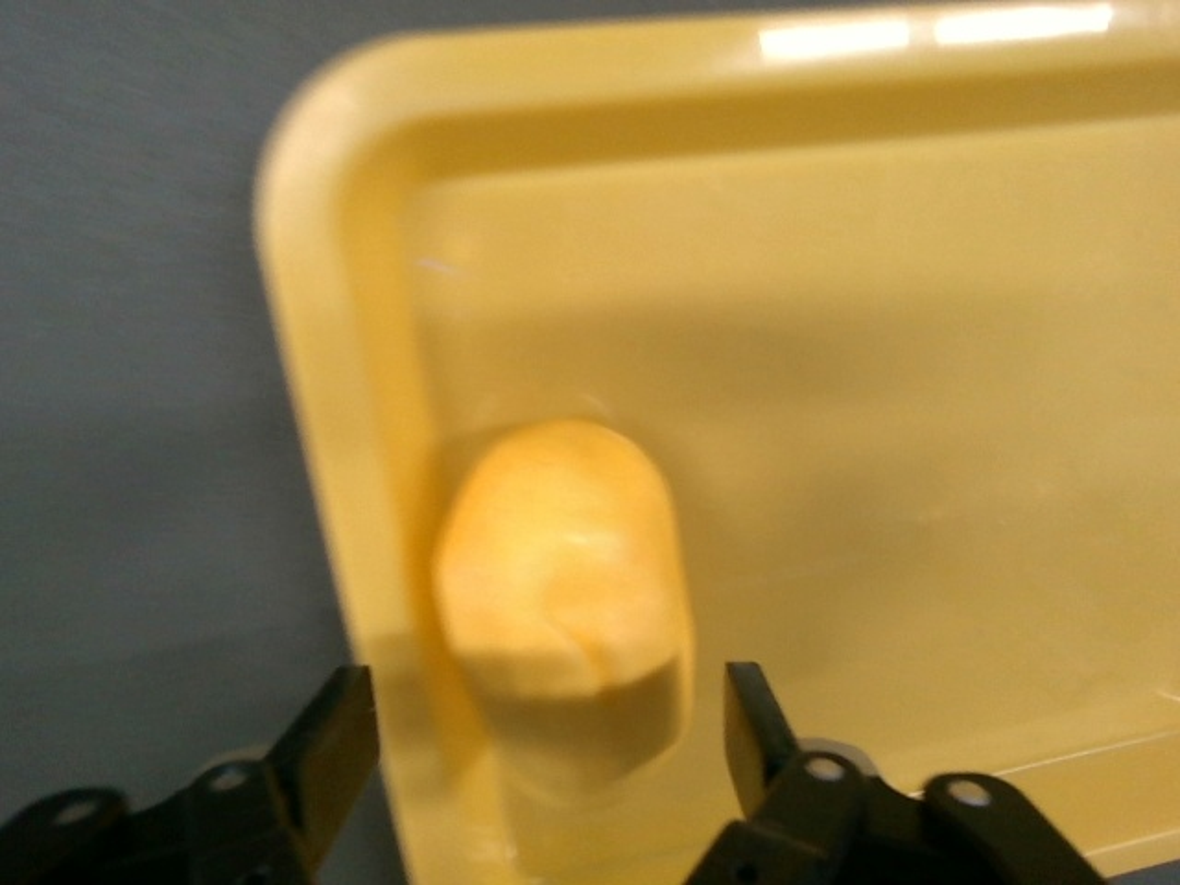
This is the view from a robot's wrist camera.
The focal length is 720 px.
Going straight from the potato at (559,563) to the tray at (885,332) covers 11.8 centimeters.
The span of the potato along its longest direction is 7.9 centimeters.
